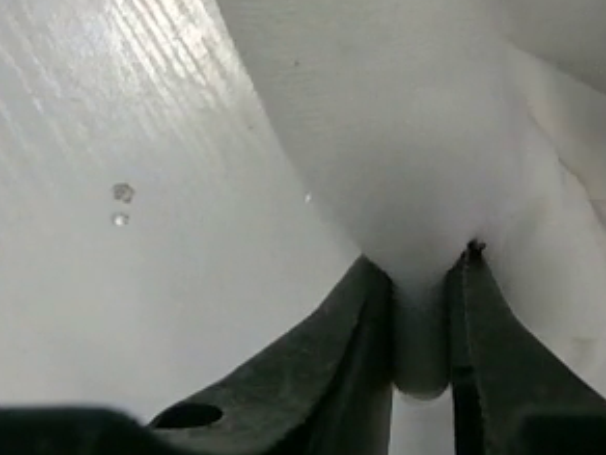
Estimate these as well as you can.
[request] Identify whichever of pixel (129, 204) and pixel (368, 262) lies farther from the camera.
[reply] pixel (129, 204)
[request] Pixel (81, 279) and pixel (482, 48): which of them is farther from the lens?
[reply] pixel (81, 279)
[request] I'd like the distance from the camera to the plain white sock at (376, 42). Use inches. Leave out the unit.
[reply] 4.8
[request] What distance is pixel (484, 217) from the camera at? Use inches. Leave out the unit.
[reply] 5.3
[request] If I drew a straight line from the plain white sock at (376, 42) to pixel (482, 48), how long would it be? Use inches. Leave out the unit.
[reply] 0.8
